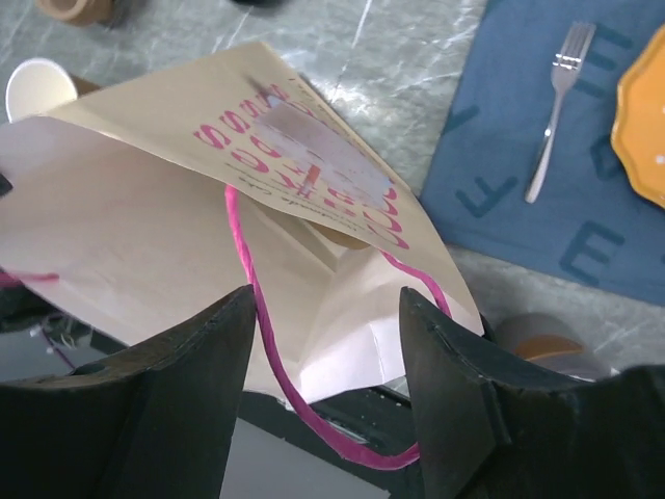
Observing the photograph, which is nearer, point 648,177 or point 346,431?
point 648,177

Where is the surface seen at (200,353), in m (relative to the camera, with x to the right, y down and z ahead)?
(-0.031, 0.024, 0.091)

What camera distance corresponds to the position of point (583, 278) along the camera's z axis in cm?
41.1

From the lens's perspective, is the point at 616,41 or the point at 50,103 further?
the point at 50,103

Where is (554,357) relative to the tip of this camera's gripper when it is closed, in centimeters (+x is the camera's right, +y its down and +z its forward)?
(17.8, 7.0, 17.8)

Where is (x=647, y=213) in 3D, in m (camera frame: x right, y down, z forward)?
(0.297, -0.033, 0.390)

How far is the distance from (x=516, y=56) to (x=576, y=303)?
0.833 ft

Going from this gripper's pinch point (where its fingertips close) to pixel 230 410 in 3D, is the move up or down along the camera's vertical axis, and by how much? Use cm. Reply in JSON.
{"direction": "down", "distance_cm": 2.7}

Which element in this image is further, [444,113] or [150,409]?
[444,113]

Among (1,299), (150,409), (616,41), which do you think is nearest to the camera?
(150,409)

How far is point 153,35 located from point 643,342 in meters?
0.631

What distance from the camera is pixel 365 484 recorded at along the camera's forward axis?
0.501 meters

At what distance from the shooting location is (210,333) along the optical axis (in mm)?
99

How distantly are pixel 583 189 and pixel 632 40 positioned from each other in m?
0.138

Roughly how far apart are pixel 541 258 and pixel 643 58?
197 millimetres

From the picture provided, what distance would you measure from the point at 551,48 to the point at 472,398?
1.376ft

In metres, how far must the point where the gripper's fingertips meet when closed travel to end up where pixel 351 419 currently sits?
0.391

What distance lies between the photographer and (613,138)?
370 mm

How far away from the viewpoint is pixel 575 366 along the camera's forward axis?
0.312m

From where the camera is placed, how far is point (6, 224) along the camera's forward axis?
0.214 meters

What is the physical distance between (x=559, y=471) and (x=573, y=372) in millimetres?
306

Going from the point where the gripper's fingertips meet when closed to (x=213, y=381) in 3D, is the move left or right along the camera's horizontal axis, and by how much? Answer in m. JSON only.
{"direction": "left", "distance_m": 0.026}

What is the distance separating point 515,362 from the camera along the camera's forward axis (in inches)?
3.20

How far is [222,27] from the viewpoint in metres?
0.450

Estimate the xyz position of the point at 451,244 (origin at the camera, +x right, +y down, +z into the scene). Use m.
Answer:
(0.118, -0.003, 0.435)

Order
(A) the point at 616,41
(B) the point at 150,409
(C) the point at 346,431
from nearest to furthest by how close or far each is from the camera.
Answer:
(B) the point at 150,409 → (A) the point at 616,41 → (C) the point at 346,431

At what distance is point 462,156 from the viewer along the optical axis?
0.410 meters
